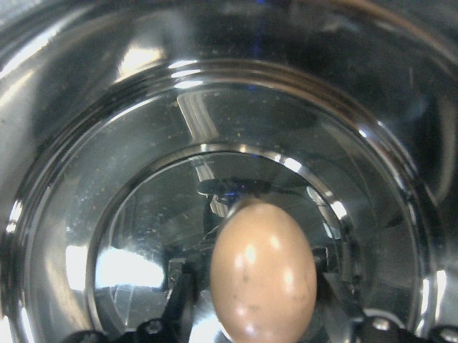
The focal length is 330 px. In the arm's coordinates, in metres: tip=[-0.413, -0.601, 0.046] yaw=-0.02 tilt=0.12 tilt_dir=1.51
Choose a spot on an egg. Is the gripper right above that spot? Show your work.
Egg: at (264, 275)
Going straight down, the gripper lands at: (256, 291)
Offset right in the picture ≈ 0.002 m
Offset up in the picture ≈ 0.015 m
Picture right, in the arm's axes = (cos(yaw), sin(yaw)) = (cos(-0.02), sin(-0.02)) = (1.000, -0.020)
Picture up, in the arm's axes = (-sin(yaw), cos(yaw)) = (0.020, 1.000)
Move = offset right * picture right + offset up * picture up = 0.002 * (1.000, -0.020) + 0.015 * (0.020, 1.000) = (0.002, 0.015) m
Target = tip + move = (-0.413, -0.601) + (0.002, 0.015) = (-0.411, -0.586) m
Distance to move = sqrt(0.002^2 + 0.015^2) = 0.015 m
Lined up (within 0.02 m)? 0.015 < 0.02, so yes
